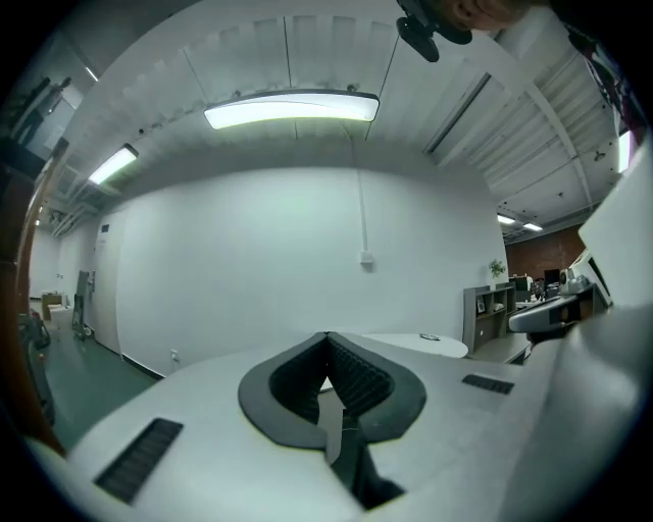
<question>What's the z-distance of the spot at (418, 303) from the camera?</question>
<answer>Around 1.11 m</answer>
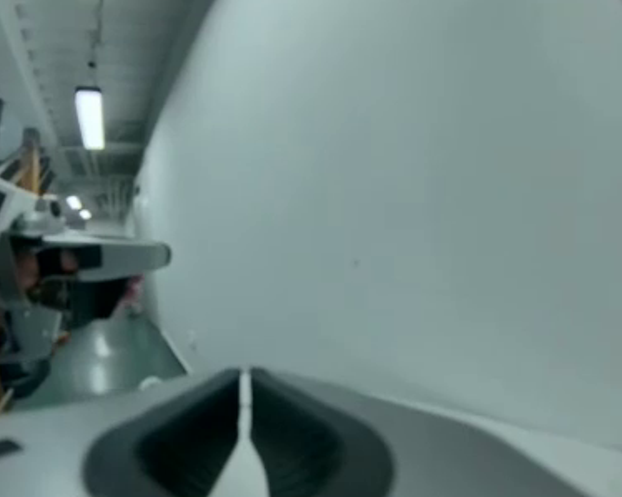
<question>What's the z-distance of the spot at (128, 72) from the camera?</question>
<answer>Around 1.49 m</answer>
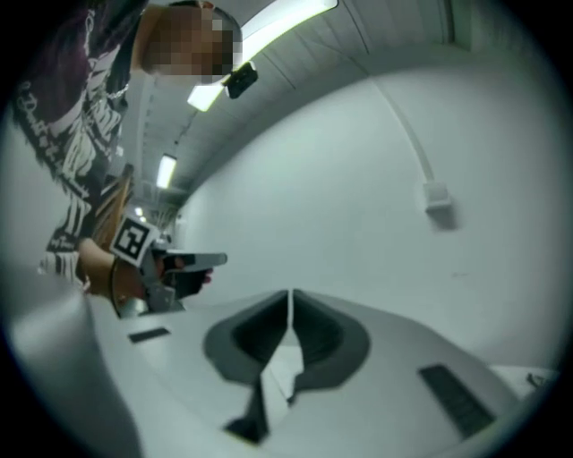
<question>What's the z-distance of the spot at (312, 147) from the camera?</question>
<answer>Around 0.68 m</answer>
